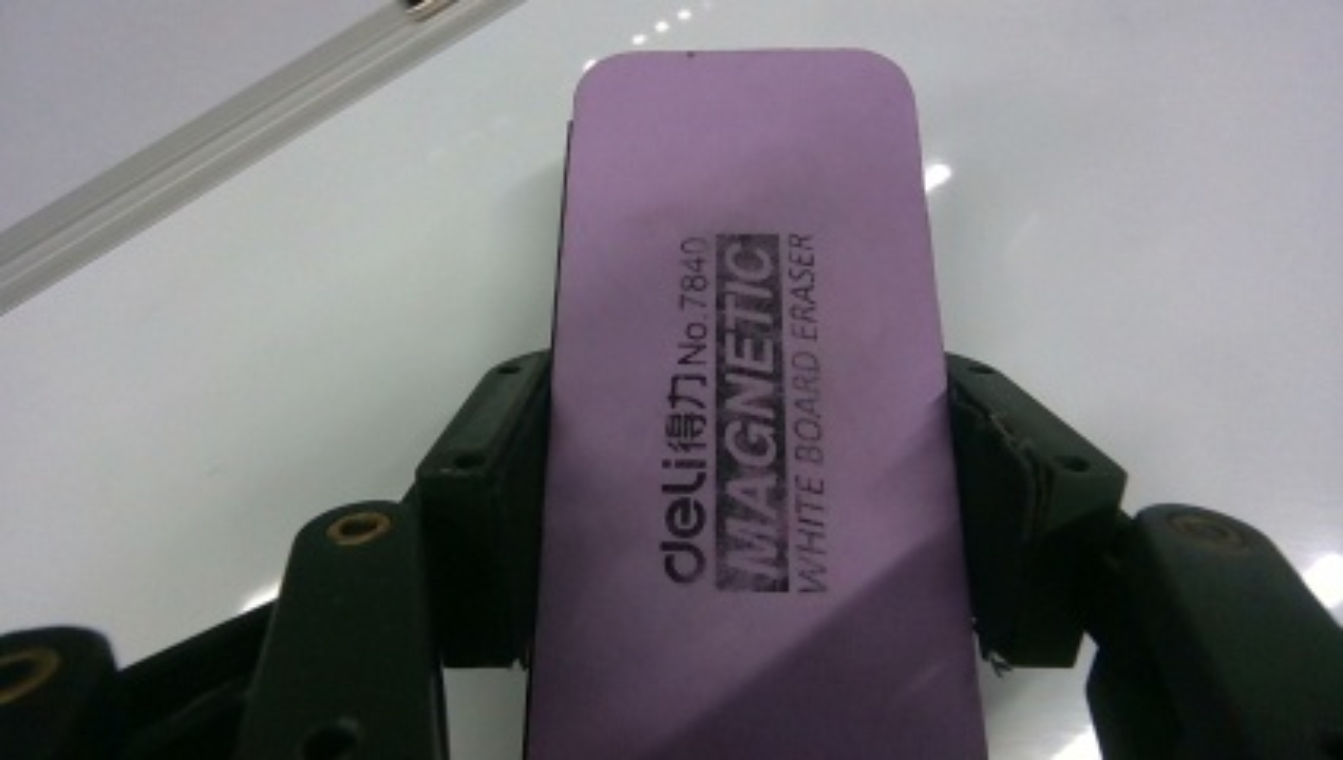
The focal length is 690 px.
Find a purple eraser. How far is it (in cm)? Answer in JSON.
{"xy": [752, 625], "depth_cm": 7.3}
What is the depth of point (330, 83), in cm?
14.9
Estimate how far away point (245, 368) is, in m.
0.13
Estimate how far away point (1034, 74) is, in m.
0.13
